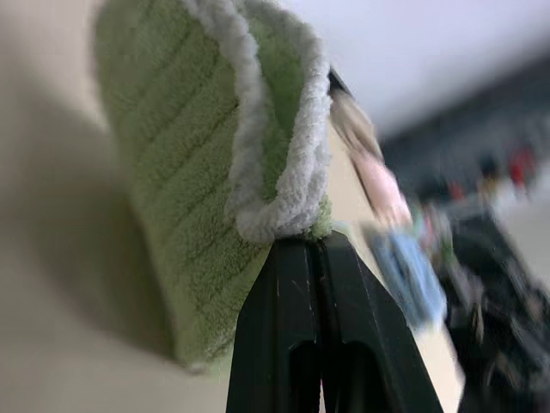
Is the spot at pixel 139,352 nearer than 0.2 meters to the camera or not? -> Yes.
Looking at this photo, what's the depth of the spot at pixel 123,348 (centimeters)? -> 12.5 centimeters.
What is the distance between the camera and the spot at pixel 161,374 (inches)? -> 5.2 inches.
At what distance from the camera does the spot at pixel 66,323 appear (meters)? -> 0.114 meters.
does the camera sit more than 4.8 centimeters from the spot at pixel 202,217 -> Yes.
